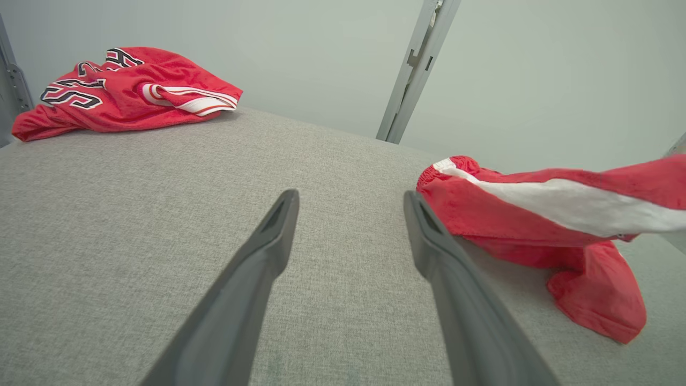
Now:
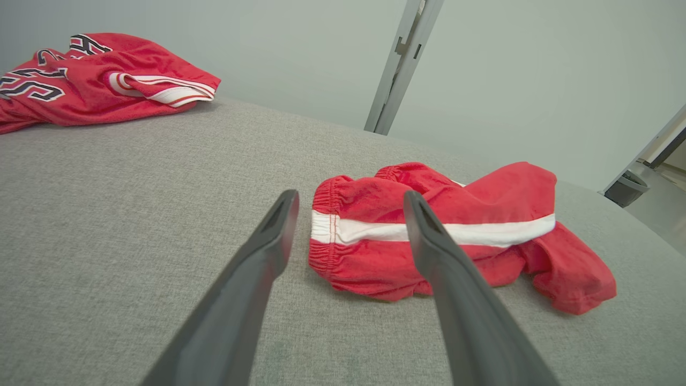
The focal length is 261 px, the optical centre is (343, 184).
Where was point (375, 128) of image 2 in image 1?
[387, 137]
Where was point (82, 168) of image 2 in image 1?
[119, 170]
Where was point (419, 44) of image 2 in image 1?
[430, 56]
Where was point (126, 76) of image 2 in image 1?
[158, 87]
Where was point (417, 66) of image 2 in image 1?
[428, 78]
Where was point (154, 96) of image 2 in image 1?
[182, 106]
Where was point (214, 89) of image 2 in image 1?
[237, 99]
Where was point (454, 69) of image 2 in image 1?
[466, 80]
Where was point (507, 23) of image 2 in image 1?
[518, 35]
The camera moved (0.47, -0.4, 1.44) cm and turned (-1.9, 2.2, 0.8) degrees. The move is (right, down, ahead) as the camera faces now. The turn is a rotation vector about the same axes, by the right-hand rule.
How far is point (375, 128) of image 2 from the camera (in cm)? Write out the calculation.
In image 1: (387, 137)
Lens distortion: small
Without the rotation = (387, 137) rotated by (1.9, -2.2, -0.8) degrees = (376, 128)
Parallax in x = 376 − 375 = 1 px, too small to triangulate
Depth ≈ 78.0 cm
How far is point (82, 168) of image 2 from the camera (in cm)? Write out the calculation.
In image 1: (119, 170)
Lens distortion: too large to triangulate
Depth ≈ 21.8 cm
